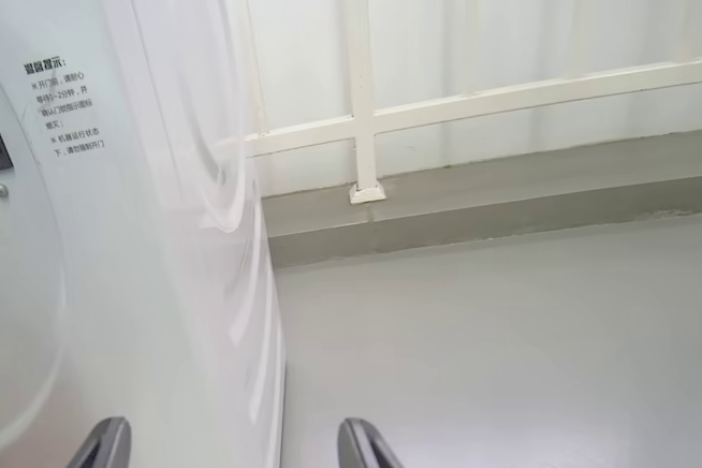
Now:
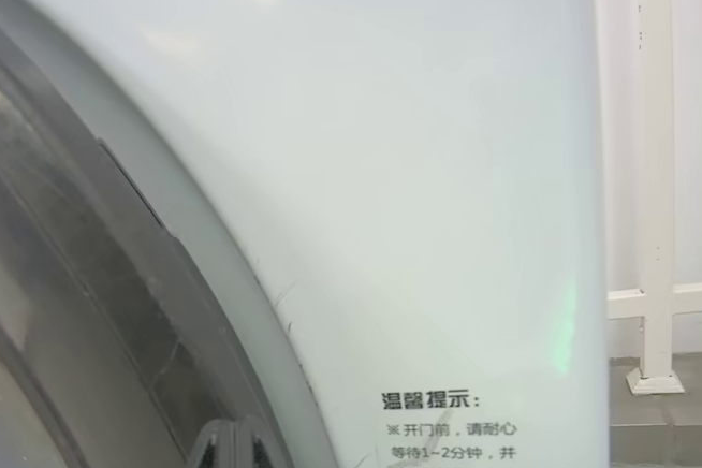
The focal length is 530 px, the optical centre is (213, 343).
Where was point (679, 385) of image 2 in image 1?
[382, 193]
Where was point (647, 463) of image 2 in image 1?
[358, 254]
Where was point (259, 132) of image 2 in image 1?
out of view
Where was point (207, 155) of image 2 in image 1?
out of view
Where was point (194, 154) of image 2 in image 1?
out of view
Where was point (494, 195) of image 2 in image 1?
out of view
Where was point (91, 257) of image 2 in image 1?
out of view
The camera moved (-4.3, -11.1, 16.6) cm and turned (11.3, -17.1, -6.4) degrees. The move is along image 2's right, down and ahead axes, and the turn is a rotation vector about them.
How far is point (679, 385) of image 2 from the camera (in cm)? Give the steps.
Same point in image 1: (382, 193)
Lens distortion: too large to triangulate
Depth by eye: about 78.6 cm
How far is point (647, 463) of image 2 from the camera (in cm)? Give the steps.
Same point in image 1: (358, 254)
Lens distortion: too large to triangulate
Depth by eye: about 76.7 cm
